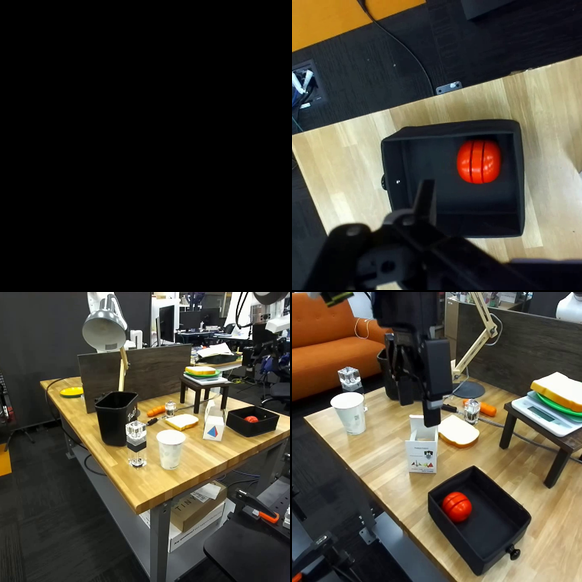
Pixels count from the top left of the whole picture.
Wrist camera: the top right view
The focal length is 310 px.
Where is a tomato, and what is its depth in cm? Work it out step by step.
Position in the image: (478, 162)
Endpoints: (478, 139), (478, 184)
Apparent size = 184 - 139 = 45 px
True size ~ 5.3 cm
Depth = focal length * true size / apparent size = 310 * 5.3 / 45 = 36.5 cm
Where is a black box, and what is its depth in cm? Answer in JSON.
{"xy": [452, 194], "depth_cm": 44.1}
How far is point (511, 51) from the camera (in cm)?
106.9
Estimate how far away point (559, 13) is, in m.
0.999
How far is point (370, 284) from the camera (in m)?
0.108
